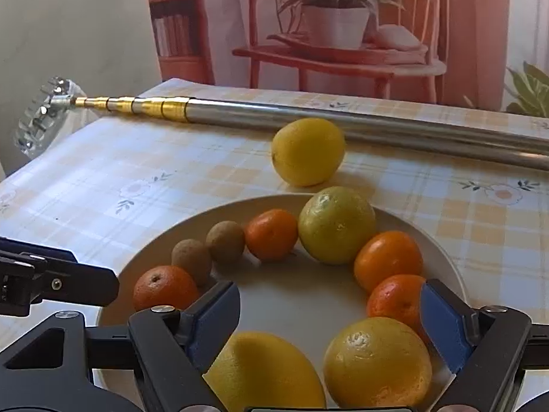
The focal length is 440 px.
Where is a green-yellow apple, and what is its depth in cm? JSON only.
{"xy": [336, 224], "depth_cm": 25.1}
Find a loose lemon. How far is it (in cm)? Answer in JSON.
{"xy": [308, 151], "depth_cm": 33.7}
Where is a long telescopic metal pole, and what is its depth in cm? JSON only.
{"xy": [467, 134], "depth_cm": 37.3}
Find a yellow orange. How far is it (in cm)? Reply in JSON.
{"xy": [377, 362], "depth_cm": 16.3}
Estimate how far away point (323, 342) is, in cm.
22.3
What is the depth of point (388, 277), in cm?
22.0
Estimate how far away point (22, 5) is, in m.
1.005
